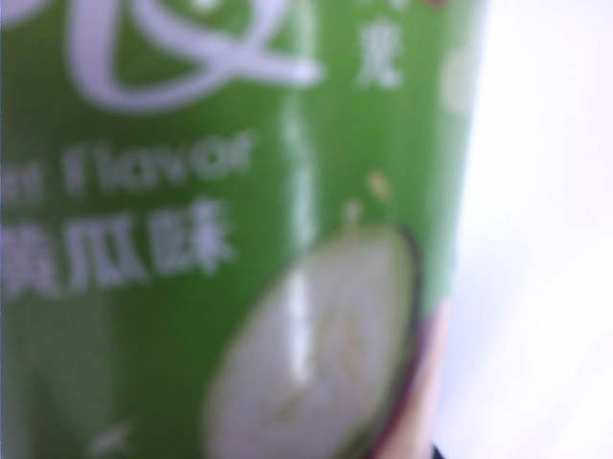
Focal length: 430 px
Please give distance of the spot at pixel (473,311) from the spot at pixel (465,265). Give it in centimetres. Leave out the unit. 1.4
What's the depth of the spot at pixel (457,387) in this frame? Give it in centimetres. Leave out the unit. 12.6
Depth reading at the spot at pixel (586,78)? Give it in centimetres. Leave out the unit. 9.7
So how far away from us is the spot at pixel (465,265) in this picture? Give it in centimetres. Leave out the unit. 11.2
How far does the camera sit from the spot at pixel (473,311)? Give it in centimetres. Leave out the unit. 11.7
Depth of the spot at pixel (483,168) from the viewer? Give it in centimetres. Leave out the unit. 10.4
